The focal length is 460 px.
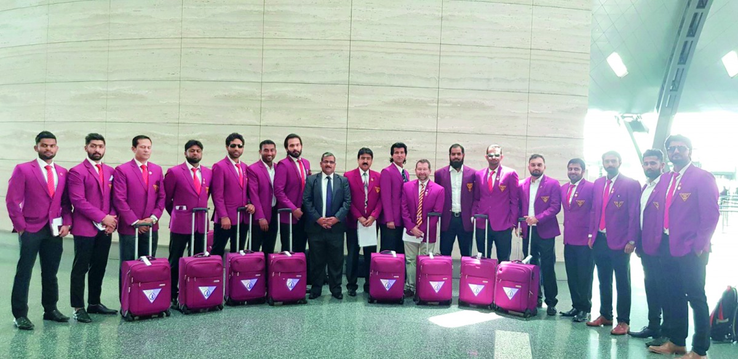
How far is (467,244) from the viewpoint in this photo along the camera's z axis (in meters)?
5.38

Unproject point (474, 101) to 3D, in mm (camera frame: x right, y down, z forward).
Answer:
(1540, -1131, 6703)

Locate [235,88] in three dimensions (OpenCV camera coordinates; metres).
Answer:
(-1.98, -1.34, 6.79)

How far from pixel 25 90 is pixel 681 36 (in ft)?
49.0

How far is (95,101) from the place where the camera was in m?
7.15

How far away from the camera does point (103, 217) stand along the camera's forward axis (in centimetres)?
409

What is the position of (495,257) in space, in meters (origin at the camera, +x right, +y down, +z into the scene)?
(1.85, 1.14, 6.73)

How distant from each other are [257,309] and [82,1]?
5909 mm

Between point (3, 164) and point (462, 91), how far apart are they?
25.2 ft

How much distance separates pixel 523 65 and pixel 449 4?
140 cm

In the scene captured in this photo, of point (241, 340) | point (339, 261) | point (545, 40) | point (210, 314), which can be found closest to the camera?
point (241, 340)

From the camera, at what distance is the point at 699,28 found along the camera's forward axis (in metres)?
11.9

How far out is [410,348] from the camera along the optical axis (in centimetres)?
354

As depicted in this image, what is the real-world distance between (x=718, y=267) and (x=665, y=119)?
27.9ft

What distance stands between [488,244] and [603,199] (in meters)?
1.46

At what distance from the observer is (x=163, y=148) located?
22.6 ft

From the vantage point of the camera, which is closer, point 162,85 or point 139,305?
point 139,305

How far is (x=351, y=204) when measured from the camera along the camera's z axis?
17.5ft

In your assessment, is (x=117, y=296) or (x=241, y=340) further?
(x=117, y=296)

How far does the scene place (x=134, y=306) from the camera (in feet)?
13.2

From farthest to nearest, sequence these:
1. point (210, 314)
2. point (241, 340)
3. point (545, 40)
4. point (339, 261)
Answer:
point (545, 40) → point (339, 261) → point (210, 314) → point (241, 340)

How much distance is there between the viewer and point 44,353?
126 inches

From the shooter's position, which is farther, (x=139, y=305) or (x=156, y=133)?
(x=156, y=133)
